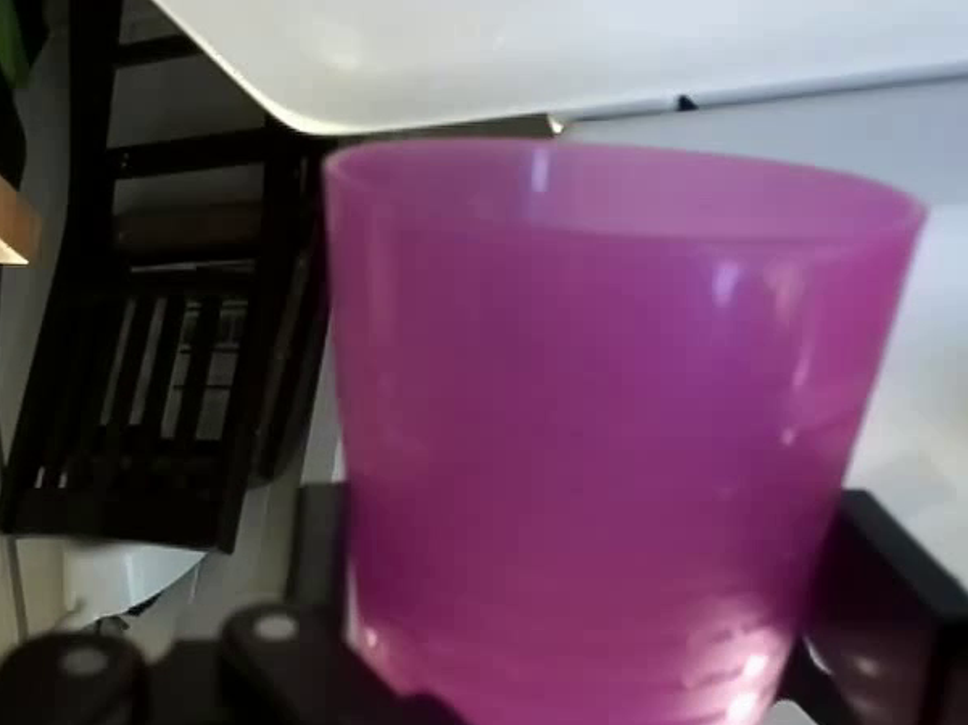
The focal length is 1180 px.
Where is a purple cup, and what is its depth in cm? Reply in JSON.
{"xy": [612, 303], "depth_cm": 11.7}
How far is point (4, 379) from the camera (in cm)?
169.0
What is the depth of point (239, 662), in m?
0.12
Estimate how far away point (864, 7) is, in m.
0.20
